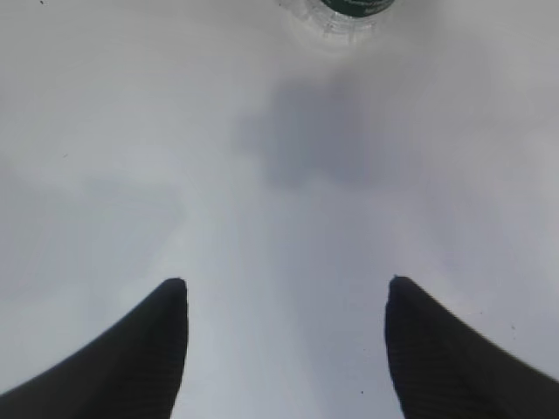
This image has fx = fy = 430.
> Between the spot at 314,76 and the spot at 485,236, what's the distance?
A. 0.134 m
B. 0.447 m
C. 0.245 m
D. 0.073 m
A
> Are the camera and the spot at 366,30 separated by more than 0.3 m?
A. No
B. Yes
A
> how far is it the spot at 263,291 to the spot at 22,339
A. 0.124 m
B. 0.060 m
A
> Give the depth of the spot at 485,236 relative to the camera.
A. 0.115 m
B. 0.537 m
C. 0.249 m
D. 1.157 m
C
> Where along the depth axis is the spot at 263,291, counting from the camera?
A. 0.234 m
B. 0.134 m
A
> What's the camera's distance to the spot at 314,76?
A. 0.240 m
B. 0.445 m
A
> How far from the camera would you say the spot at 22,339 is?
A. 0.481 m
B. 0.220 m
B
